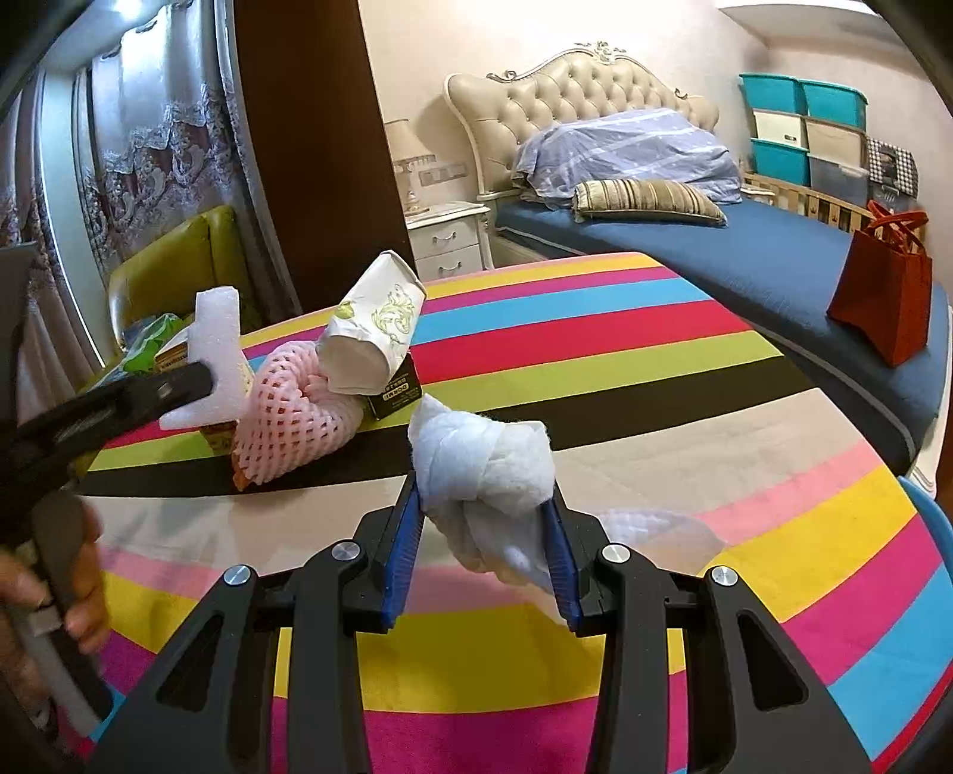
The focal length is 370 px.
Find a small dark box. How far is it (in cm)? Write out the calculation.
Position in the image: (396, 396)
Edges: (372, 417), (416, 373)
Apparent size = sqrt((416 - 372)^2 + (417 - 373)^2) = 62 px
Real size: about 4.3 cm
Distance from the camera = focal length * real size / apparent size = 370 * 4.3 / 62 = 25.7 cm
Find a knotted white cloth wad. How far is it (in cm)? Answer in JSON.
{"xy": [483, 459], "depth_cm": 10.0}
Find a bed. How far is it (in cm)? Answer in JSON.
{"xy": [745, 250], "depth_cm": 77.1}
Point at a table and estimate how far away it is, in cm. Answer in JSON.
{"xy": [656, 370], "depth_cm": 23.8}
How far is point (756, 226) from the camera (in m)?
1.001
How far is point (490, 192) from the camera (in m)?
1.745
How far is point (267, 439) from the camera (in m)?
0.193
